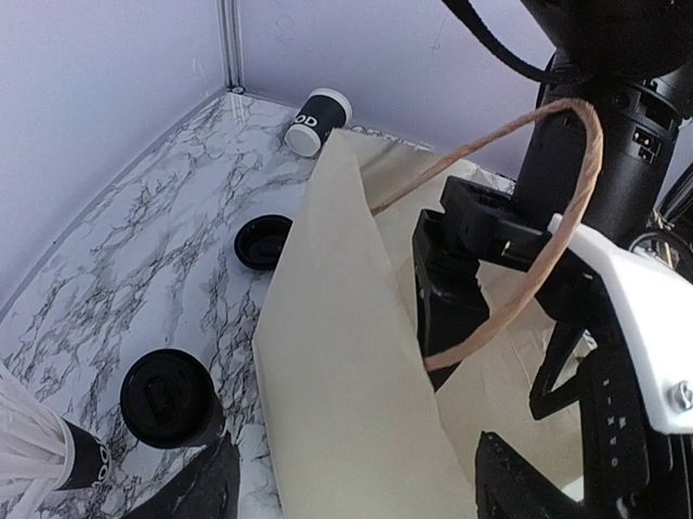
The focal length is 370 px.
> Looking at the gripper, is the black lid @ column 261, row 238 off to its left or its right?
left
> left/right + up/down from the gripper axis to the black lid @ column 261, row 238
left 5.1 inches / down 3.3 inches
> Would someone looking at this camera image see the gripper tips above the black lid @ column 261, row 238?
no
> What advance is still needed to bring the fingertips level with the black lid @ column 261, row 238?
approximately 16.0 inches
